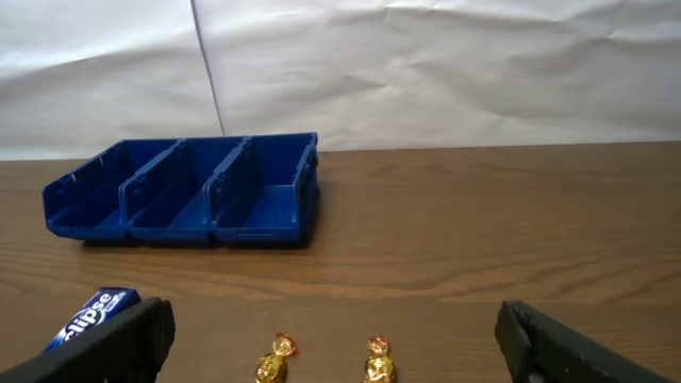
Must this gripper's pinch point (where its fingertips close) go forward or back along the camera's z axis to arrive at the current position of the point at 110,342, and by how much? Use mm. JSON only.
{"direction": "back", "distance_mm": 29}

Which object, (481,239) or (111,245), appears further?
(111,245)

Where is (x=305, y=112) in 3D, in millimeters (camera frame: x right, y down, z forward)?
(-55, -139, 586)

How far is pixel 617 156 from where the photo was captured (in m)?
0.535

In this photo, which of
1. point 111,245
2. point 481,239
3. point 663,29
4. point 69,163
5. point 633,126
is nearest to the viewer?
point 481,239

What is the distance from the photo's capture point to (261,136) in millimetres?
483

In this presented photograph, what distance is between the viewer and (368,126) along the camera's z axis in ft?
1.932

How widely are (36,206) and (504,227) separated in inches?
26.22

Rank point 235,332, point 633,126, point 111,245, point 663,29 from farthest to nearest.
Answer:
point 633,126, point 663,29, point 111,245, point 235,332

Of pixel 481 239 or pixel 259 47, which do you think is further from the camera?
pixel 259 47

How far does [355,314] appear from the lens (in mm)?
308

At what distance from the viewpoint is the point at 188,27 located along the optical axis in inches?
21.00

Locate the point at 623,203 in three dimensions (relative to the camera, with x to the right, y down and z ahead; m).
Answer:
(0.351, 0.011, 0.426)

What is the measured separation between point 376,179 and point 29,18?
0.620 m

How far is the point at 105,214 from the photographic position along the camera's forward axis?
46.5cm

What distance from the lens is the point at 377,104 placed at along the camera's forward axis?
0.568 m

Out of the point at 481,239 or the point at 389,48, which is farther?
the point at 389,48

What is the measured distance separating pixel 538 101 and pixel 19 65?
881 millimetres

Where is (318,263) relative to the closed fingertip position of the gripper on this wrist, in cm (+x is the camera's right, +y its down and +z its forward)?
(-2.1, 4.2, 27.1)

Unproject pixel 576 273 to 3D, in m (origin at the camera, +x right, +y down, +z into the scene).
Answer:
(0.228, 0.076, 0.331)

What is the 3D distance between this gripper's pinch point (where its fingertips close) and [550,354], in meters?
0.052

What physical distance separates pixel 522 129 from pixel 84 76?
29.62 inches

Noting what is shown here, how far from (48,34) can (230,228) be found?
51.4 centimetres

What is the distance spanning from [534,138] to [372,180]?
0.290 m

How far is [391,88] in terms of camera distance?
553mm

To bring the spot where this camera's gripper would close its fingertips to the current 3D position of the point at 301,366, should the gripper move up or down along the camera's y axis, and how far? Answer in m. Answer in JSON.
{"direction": "down", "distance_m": 0.102}

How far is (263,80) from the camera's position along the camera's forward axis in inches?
22.28
